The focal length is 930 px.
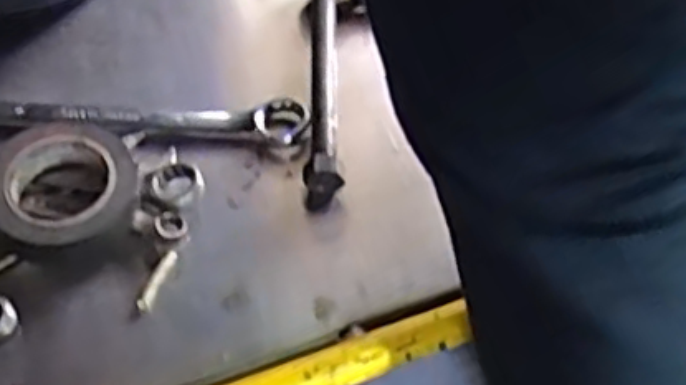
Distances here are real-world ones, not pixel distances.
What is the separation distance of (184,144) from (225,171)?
2.3 cm

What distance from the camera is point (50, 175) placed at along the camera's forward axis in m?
0.38

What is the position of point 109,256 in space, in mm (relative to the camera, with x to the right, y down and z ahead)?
(-95, 26, 374)

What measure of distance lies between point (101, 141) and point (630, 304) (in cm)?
21.1

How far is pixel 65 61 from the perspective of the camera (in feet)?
1.43

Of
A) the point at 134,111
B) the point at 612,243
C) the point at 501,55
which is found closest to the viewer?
the point at 501,55

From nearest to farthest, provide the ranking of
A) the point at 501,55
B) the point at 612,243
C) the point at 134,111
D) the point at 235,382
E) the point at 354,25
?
the point at 501,55
the point at 612,243
the point at 235,382
the point at 134,111
the point at 354,25

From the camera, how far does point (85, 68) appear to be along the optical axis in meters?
0.43

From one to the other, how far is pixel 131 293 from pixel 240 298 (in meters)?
0.04

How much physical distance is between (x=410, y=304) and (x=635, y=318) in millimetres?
105

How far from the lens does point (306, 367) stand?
13.72 inches

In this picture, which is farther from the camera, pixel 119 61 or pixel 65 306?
pixel 119 61

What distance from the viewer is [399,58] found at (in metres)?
0.30

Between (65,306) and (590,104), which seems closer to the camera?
(590,104)

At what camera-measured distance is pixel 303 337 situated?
362 millimetres

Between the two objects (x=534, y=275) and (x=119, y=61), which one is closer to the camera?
(x=534, y=275)

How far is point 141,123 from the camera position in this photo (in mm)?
413

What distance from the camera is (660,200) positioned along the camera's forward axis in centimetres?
28.7

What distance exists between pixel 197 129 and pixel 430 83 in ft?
0.52

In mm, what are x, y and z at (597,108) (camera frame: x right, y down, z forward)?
(74, -25, 270)

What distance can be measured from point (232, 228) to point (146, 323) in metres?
0.06

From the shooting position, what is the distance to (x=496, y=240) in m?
0.30

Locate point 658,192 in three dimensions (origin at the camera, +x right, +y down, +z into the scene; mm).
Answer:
(97, 0, 286)
